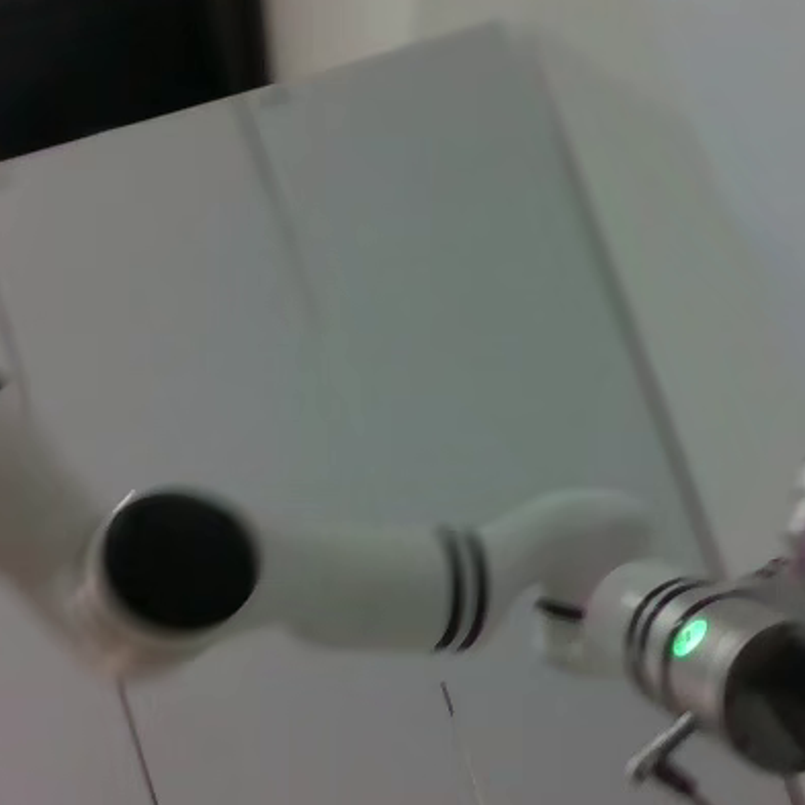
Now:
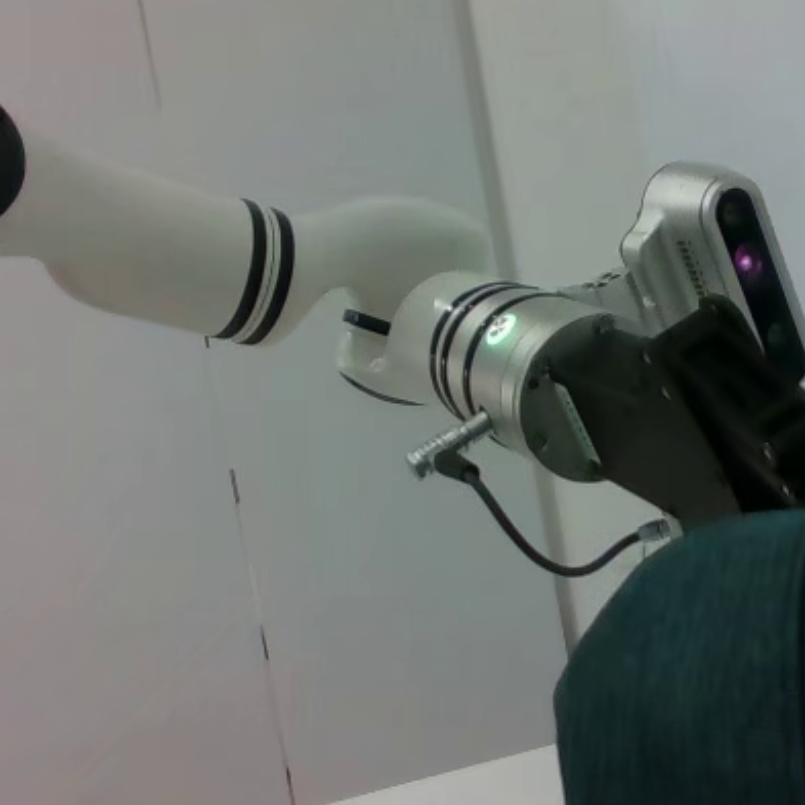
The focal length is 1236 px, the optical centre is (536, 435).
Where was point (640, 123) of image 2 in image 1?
[783, 316]
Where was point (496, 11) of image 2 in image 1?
[629, 222]
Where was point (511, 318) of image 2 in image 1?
[702, 623]
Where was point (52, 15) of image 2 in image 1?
[235, 294]
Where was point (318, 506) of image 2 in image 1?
[531, 709]
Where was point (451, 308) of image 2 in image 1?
[642, 605]
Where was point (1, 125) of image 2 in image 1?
[233, 531]
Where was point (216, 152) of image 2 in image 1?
[392, 389]
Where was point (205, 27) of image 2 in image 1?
[368, 279]
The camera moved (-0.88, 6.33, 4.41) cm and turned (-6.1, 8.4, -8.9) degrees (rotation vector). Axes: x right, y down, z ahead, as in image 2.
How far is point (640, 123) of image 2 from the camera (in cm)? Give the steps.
In image 1: (783, 316)
Lens distortion: small
Without the rotation = (783, 316) rotated by (6.1, -8.4, 8.9) degrees = (627, 211)
Shift in y = 211 − 123 = 88 px
Pixels from centre = 211 − 435 = -224 px
Depth = (focal length × move down − pixels from centre × move ahead) / shift = (1236 × 6.33 − (-224) × 4.41) / 88 = (7823.88 − (-987.84)) / 88 = 8811.72 / 88 = 100.1 cm
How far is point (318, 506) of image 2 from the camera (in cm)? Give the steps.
In image 1: (531, 709)
Lens distortion: small
Without the rotation = (531, 709) rotated by (6.1, -8.4, 8.9) degrees = (318, 559)
Shift in y = 559 − 506 = 53 px
Pixels from centre = 559 − 435 = 124 px
Depth = (focal length × move down − pixels from centre × move ahead) / shift = (1236 × 6.33 − 124 × 4.41) / 53 = (7823.88 − 546.84) / 53 = 7277.04 / 53 = 137.3 cm
